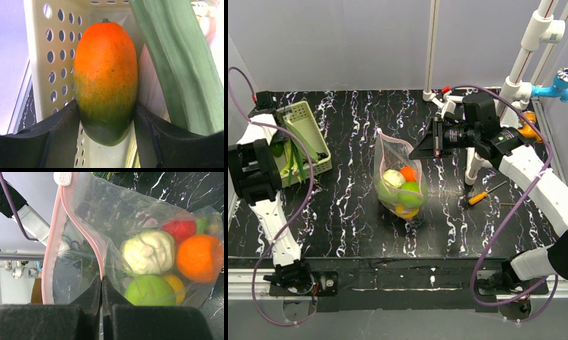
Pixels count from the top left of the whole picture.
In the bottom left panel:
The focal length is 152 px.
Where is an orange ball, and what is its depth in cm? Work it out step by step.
Position in the image: (200, 257)
Endpoints: (189, 279), (211, 236)
Size in the image = √((211 − 189)² + (279 − 236)²) = 48 px
Actual size ≈ 8.2 cm
Distance from the camera = focal length × actual size ÷ size in the image = 152 × 8.2 ÷ 48 = 26.0 cm
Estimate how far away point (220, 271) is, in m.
0.29
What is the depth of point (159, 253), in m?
0.24
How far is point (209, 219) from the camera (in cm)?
29.9
